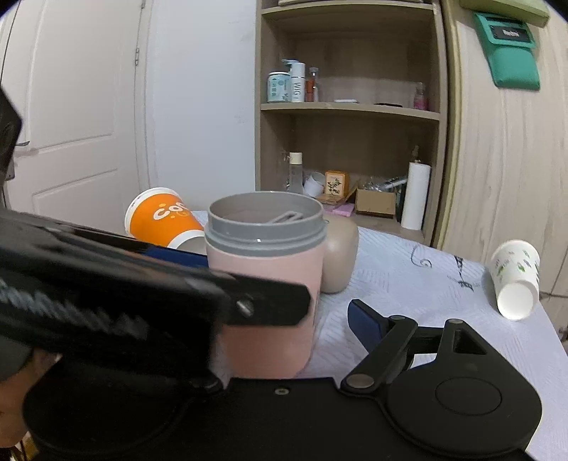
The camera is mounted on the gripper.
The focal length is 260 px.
Relative to the camera, the surface at (x=397, y=254) sits at a depth of 32.1 centimeters.
Measured in 3D, the distance from the surface at (x=272, y=310) to the surface at (x=397, y=254) is 27.9 centimeters.
Measured point to point, the surface at (x=425, y=87) and the surface at (x=455, y=192) are 42.2 centimeters apart.
